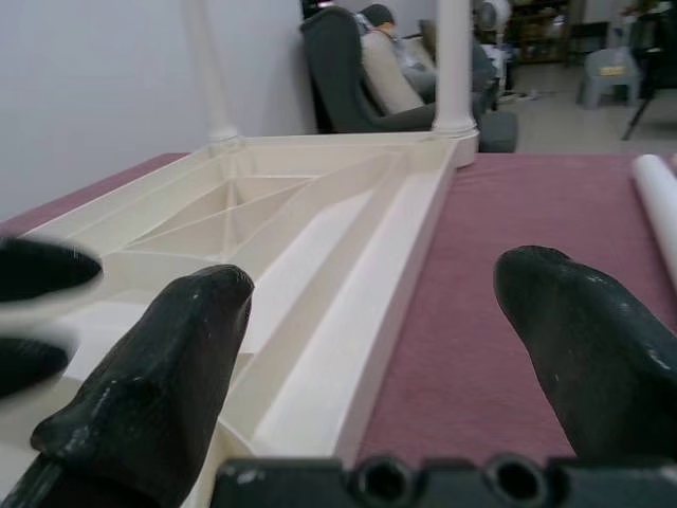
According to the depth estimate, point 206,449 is 7.6 cm from the camera.
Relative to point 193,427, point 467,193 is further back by 37.9 cm.
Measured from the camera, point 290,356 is 22.5 cm away.
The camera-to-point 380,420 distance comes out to 19.7 cm.
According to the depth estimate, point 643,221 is 34.4 cm from the camera.
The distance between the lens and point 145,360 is 6.2 cm.
